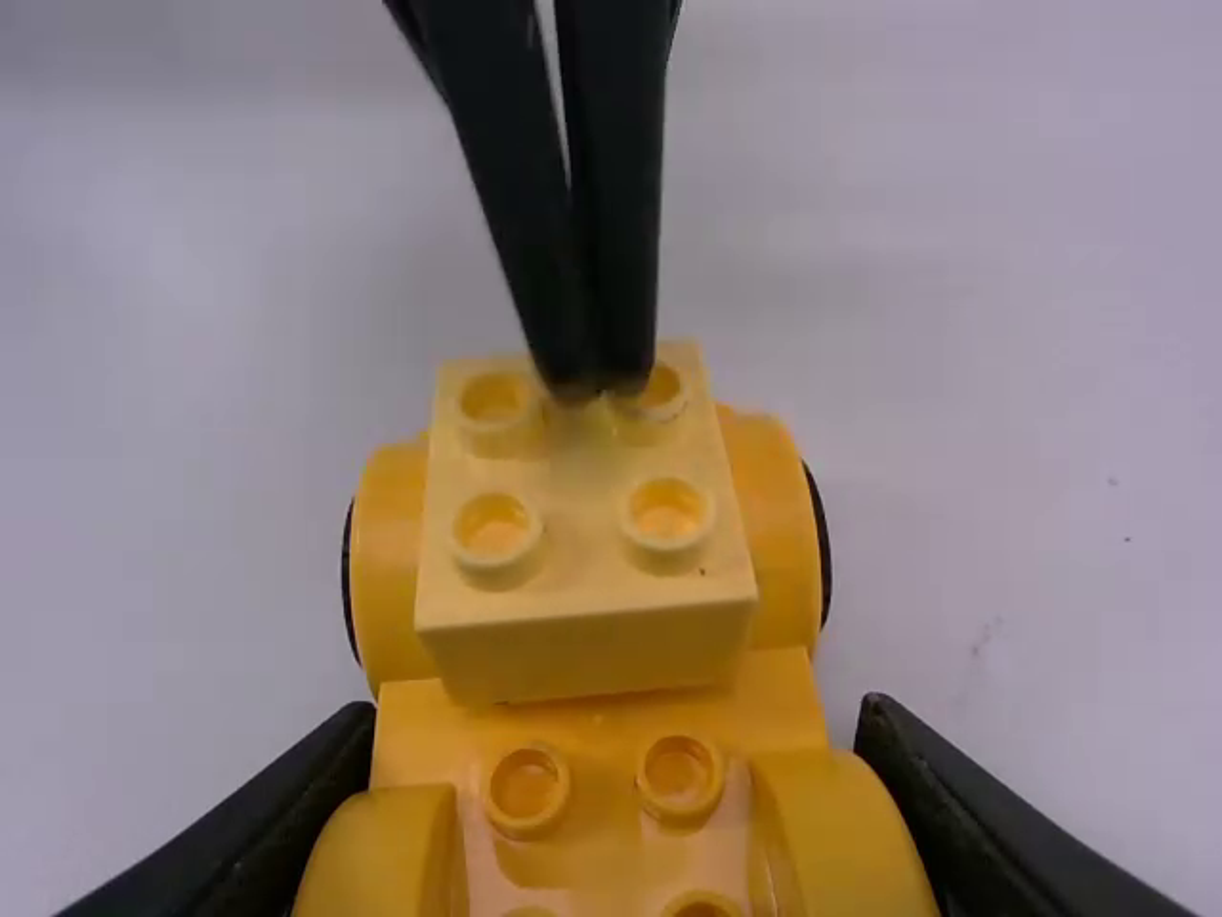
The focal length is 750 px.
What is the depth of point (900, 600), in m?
0.114
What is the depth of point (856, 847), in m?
0.066
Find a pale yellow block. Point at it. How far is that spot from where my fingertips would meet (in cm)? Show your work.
Where the fingertips would meet: at (618, 742), depth ≈ 9.5 cm
Pale yellow block: at (585, 564), depth ≈ 7.1 cm
Forward = object depth - fingertip depth = 7.1 - 9.5 = -2.4 cm
Right of the fingertips ≈ -0.3 cm
Down from the fingertips ≈ -2.6 cm
Straight-line distance = √(forward² + right² + down²) = √((-2.4)² + (-0.3)² + (-2.6)²) = 3.6 cm
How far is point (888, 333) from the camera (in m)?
0.150
